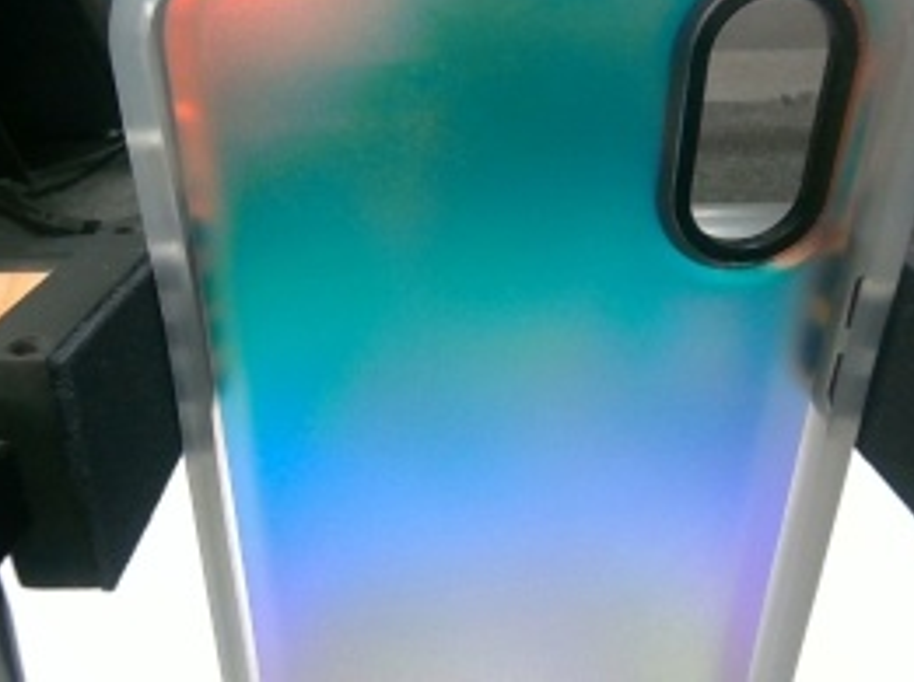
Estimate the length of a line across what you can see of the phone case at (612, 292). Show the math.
Real size ≈ 8.2 cm
Endpoints: (159, 292), (894, 292)
Apparent size = 894 − 159 = 735 px
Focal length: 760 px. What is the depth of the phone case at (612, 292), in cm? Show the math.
Depth = focal length × real size ÷ apparent size = 760 × 8.2 ÷ 735 = 8.5 cm
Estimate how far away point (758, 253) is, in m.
0.082
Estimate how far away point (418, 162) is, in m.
0.080
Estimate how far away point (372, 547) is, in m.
0.101
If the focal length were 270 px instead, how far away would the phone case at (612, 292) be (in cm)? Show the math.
Depth = focal length × real size ÷ apparent size = 270 × 8.2 ÷ 735 = 3.0 cm
